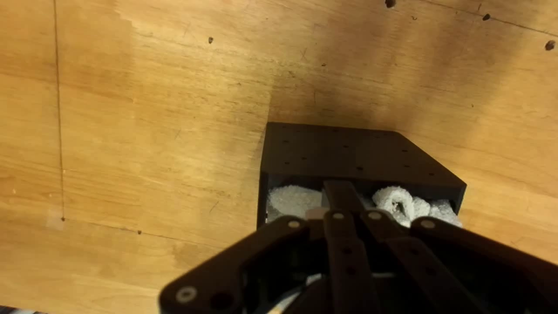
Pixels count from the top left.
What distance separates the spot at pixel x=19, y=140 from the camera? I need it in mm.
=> About 335 mm
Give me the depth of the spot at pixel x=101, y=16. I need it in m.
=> About 0.294 m
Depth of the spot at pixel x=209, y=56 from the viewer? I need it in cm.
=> About 30.6 cm
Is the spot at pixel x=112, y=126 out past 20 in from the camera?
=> No
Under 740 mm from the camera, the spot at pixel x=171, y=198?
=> Yes
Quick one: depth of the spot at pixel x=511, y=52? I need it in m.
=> About 0.305 m
